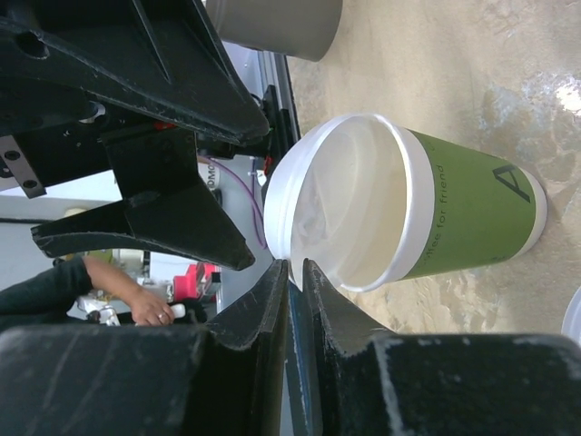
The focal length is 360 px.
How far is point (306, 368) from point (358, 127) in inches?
15.13

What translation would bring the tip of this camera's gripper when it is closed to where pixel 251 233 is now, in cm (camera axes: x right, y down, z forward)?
(-9.2, 0.3, 56.5)

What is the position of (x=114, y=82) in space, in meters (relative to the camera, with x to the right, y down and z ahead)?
(-0.063, -0.049, 0.122)

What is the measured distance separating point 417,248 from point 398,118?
0.204 m

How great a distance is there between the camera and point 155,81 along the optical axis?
0.423 ft

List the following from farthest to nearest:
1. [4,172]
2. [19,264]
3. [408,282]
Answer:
[19,264] → [408,282] → [4,172]

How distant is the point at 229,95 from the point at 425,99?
21.1 cm

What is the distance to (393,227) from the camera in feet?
0.508

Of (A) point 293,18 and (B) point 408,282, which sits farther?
(A) point 293,18

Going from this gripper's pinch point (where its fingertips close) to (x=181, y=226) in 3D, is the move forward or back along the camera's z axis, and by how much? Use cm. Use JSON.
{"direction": "forward", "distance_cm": 6.0}

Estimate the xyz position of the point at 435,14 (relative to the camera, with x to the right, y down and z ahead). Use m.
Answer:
(0.110, -0.167, 0.283)

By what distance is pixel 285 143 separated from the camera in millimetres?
567

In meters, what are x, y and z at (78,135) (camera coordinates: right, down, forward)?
(-0.119, -0.048, 0.191)

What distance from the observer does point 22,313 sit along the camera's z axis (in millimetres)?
1010

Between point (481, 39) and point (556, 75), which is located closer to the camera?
point (556, 75)

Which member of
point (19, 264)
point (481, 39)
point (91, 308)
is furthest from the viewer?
point (19, 264)

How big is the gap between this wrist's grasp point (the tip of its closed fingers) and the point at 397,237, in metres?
0.046

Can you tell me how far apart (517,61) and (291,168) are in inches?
6.53

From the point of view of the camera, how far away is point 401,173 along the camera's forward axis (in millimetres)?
154

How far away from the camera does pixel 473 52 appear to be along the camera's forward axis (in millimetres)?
248

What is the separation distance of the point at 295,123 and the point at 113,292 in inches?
34.21

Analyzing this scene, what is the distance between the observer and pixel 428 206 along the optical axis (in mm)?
144

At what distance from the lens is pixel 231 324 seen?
3.14 inches

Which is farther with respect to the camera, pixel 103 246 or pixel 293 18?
pixel 293 18

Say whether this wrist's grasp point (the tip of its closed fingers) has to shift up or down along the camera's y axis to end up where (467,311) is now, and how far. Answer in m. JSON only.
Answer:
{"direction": "down", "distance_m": 0.043}

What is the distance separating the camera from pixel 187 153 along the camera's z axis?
224 millimetres

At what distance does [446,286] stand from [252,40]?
0.356m
